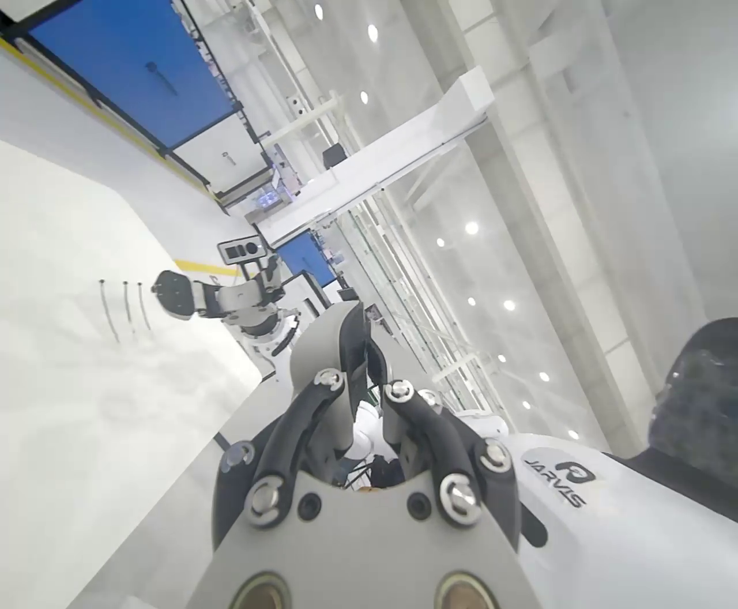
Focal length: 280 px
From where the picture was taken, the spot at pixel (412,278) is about 5.22 metres away.
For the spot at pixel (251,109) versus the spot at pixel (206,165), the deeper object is the spot at pixel (251,109).
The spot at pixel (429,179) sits 3.78 metres from the camera.
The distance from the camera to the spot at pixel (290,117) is 4.13 metres.
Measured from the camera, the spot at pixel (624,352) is 2.86 metres away.
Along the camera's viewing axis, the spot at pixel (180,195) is 2.42 metres out.
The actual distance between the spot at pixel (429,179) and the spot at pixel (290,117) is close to 2.46 metres.
